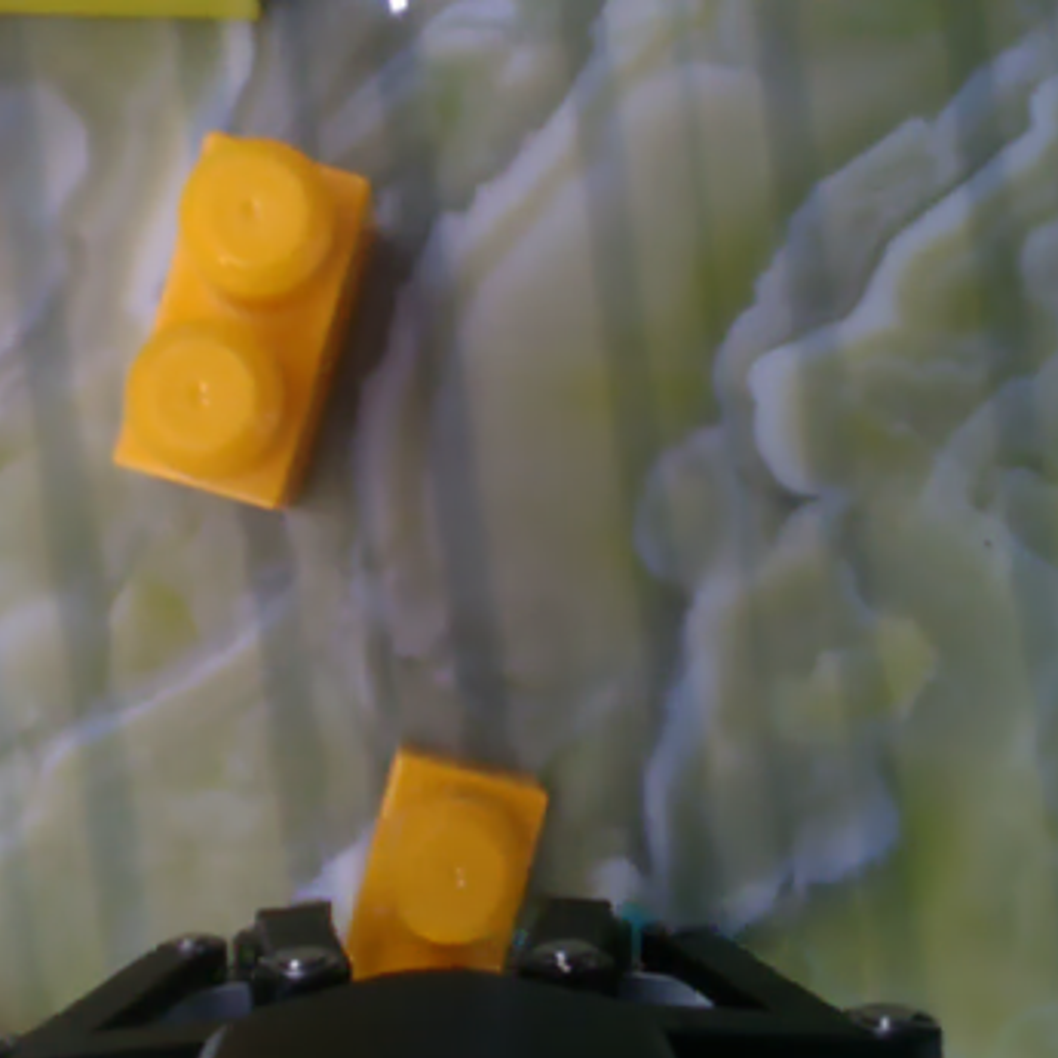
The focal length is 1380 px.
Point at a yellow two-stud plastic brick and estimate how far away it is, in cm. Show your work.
Position in the image: (237, 363)
Opposite edges: (199, 485), (297, 153)
Apparent size = √((297 - 199)² + (485 - 153)²) = 346 px
Actual size ≈ 5.8 cm
Depth = focal length × actual size / apparent size = 1380 × 5.8 / 346 = 23.1 cm
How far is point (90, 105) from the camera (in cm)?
28.5
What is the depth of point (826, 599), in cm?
29.3
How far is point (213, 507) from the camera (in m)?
0.29
